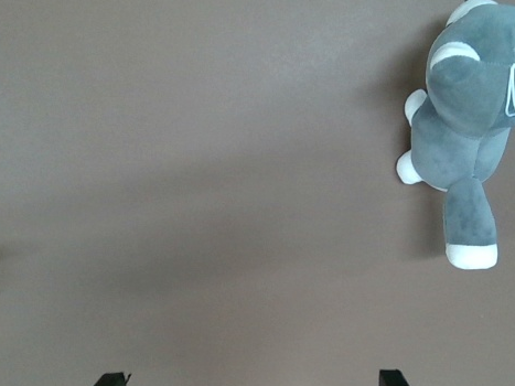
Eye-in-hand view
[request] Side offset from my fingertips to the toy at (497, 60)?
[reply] 19.8cm right
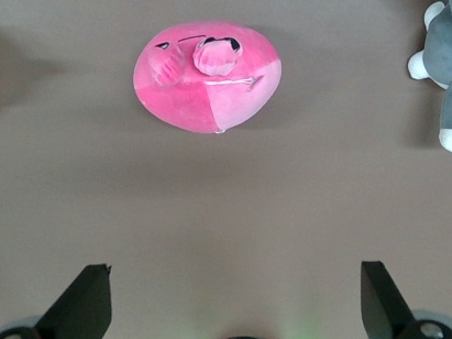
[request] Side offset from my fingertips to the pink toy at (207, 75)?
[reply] 5.0cm left
